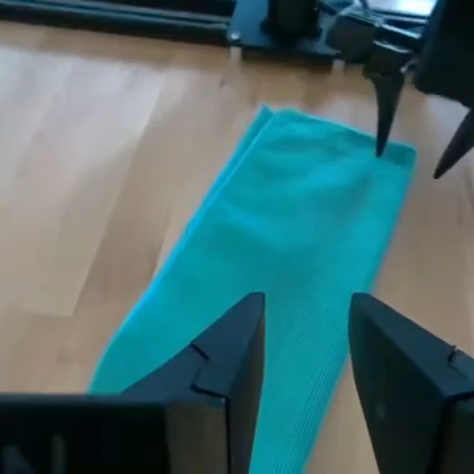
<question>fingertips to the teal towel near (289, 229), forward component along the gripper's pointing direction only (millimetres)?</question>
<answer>About 223 mm, forward only.</answer>
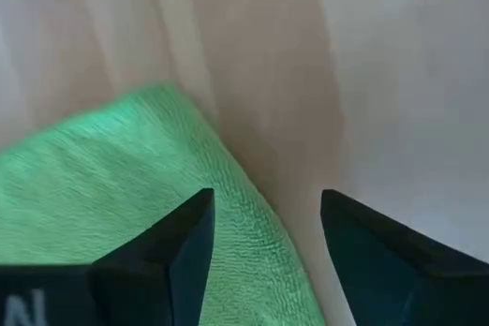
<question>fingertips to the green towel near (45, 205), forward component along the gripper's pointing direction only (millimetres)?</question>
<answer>About 39 mm, forward only.</answer>
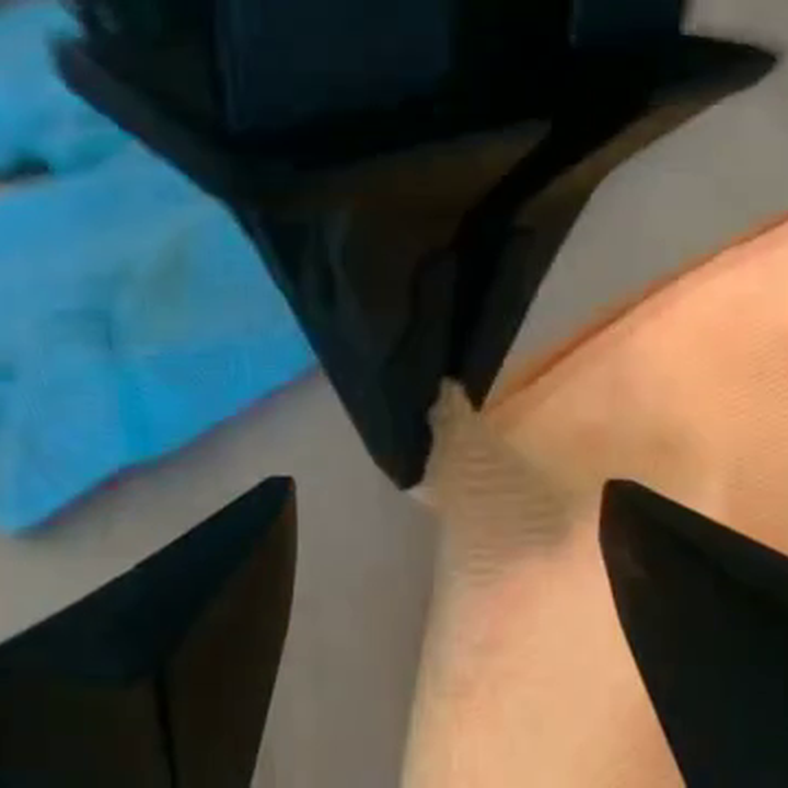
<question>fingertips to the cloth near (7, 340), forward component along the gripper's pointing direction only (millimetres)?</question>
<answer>About 165 mm, forward only.</answer>
